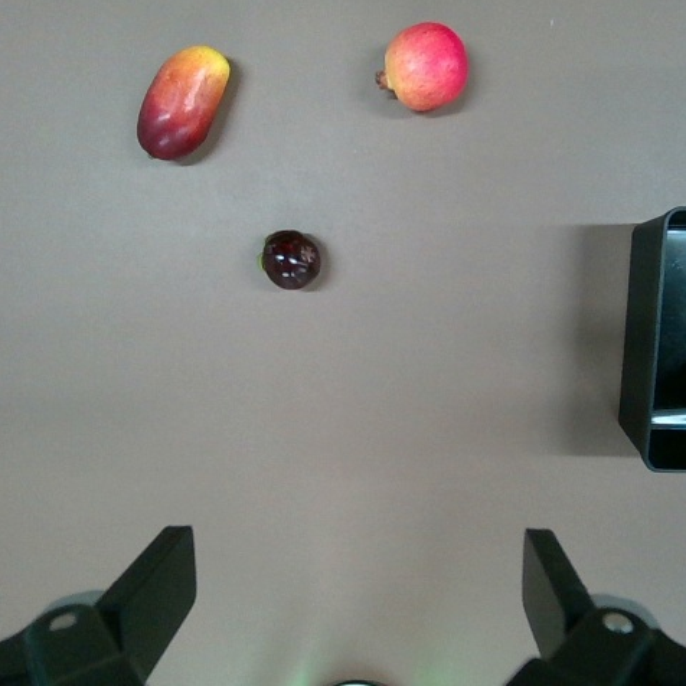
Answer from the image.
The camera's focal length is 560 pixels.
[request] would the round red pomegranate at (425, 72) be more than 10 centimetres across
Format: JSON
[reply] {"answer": false}
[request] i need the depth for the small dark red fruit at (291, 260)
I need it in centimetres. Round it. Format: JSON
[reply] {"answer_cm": 56}
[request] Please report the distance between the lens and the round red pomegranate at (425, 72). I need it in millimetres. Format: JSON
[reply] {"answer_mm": 504}
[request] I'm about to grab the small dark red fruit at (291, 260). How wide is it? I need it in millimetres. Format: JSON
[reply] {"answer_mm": 62}
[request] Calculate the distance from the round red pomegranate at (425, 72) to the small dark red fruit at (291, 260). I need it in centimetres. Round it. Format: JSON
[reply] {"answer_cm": 22}
